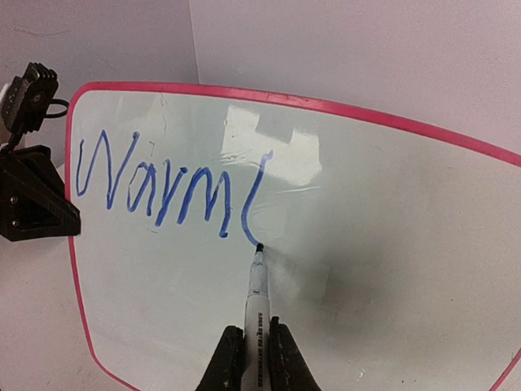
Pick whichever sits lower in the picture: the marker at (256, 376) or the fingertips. the marker at (256, 376)
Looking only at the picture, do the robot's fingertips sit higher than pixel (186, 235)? no
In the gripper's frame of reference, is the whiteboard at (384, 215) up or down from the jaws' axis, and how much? 24 millimetres up
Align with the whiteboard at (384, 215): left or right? right
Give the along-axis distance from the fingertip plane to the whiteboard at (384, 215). 45 millimetres
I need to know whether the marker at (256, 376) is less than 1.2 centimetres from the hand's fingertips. no
